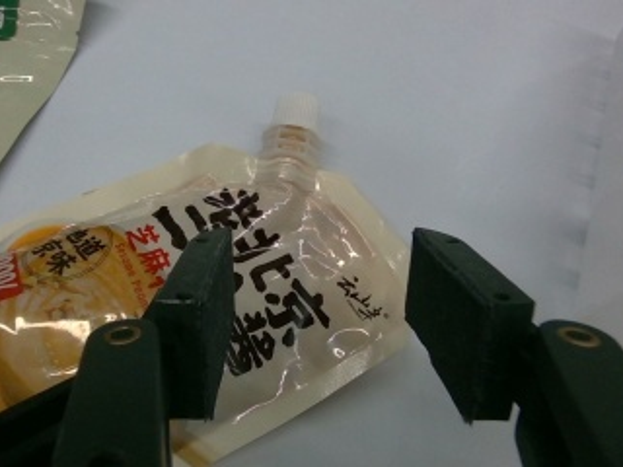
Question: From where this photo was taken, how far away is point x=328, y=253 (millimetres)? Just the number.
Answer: 140

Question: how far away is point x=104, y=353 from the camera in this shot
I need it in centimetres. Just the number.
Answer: 6.0

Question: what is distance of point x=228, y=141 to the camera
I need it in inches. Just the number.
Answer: 6.4

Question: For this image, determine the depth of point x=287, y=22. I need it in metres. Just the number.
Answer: 0.205

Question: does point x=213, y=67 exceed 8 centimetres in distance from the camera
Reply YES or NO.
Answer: YES

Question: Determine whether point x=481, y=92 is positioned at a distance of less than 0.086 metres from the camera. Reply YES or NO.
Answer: NO

